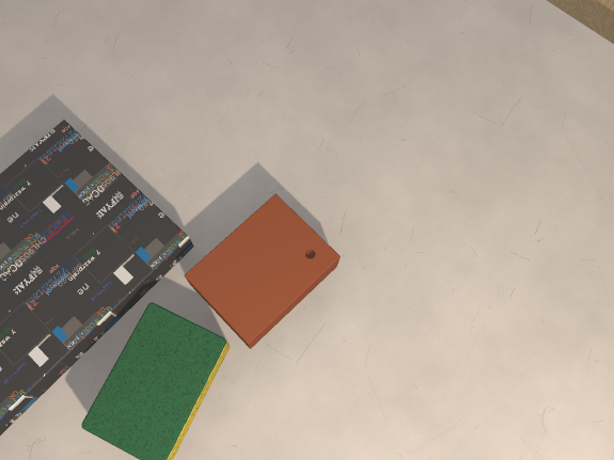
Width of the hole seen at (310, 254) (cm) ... 0.7
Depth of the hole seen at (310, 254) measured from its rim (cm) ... 0.4
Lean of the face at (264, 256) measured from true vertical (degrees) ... 90
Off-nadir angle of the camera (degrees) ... 18
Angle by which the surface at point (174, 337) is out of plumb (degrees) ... 90
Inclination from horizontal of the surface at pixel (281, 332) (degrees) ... 0
